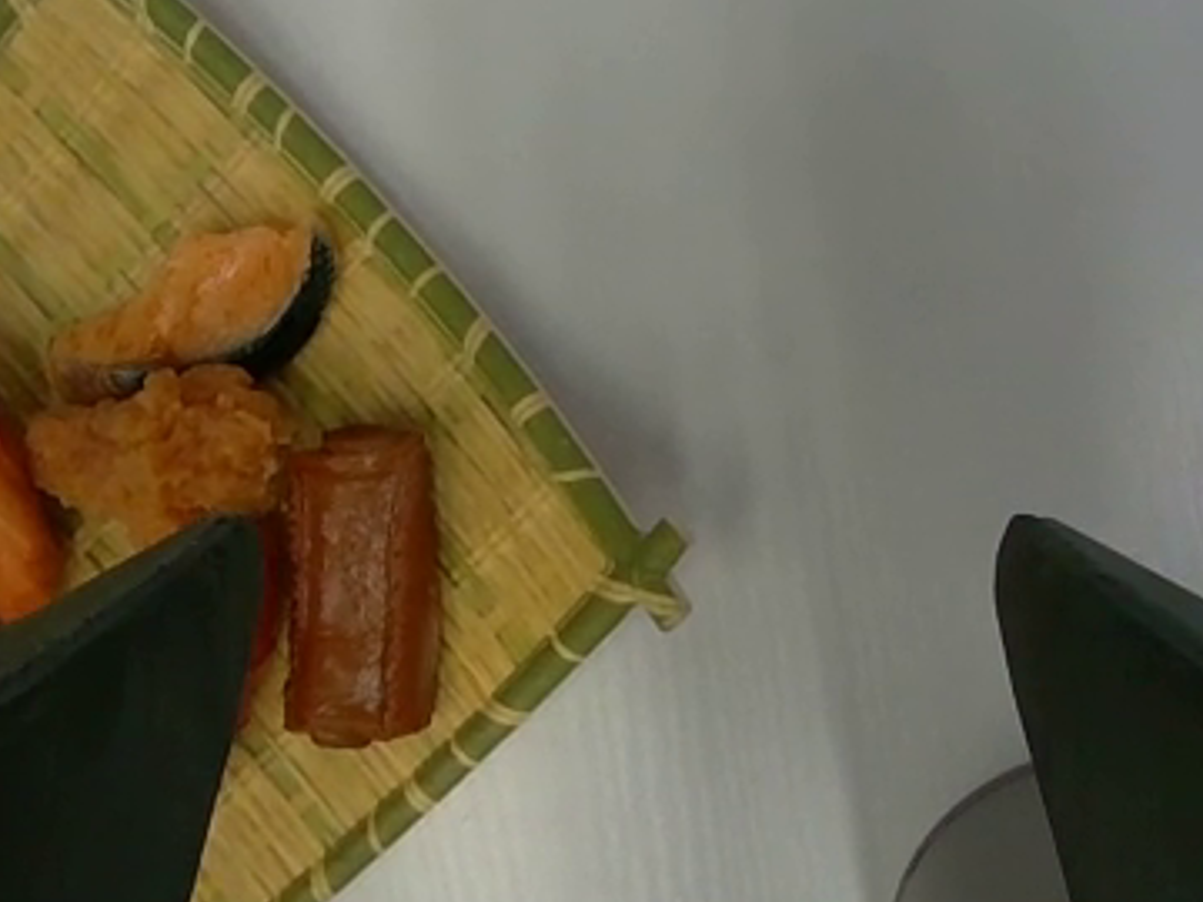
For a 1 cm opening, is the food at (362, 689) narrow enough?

no

